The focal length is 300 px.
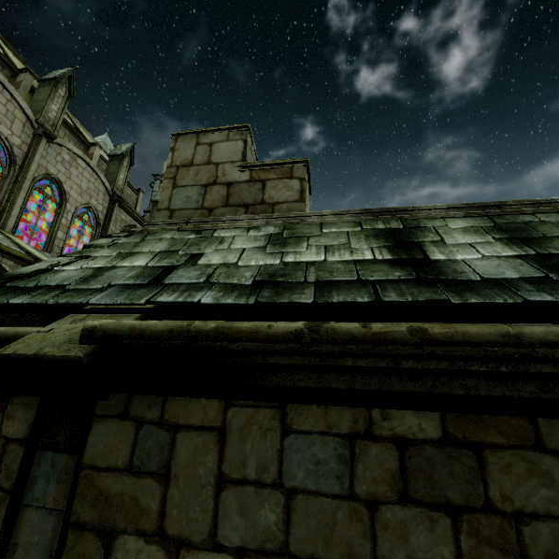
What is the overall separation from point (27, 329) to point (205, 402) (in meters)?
1.45

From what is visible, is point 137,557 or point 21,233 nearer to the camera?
point 137,557

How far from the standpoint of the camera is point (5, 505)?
6.50 ft

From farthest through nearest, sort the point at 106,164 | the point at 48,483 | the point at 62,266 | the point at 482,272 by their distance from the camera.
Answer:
the point at 106,164, the point at 62,266, the point at 482,272, the point at 48,483

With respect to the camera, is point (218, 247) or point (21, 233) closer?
point (218, 247)

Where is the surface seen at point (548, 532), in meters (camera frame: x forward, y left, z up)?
(1.45, -1.26, -1.18)

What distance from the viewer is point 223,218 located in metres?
4.08

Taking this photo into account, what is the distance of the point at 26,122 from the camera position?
1528 centimetres

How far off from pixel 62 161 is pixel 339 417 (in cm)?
2197

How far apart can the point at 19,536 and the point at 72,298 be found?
5.14 feet

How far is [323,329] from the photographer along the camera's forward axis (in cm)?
167

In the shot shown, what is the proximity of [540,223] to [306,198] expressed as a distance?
254 centimetres

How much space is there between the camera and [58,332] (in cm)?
209

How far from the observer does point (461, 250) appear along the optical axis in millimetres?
2704

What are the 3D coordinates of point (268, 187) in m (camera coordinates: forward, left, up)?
(4.26, 0.16, 1.32)

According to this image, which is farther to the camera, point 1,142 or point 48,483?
point 1,142

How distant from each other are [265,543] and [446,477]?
1.00 meters

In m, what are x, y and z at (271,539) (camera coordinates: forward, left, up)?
(1.59, 0.04, -1.36)

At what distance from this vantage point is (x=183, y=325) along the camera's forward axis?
1809 mm

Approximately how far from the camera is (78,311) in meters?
2.40

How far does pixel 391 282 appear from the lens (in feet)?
7.56

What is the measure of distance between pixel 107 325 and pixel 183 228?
2168mm

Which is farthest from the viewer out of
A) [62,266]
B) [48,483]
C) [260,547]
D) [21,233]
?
[21,233]
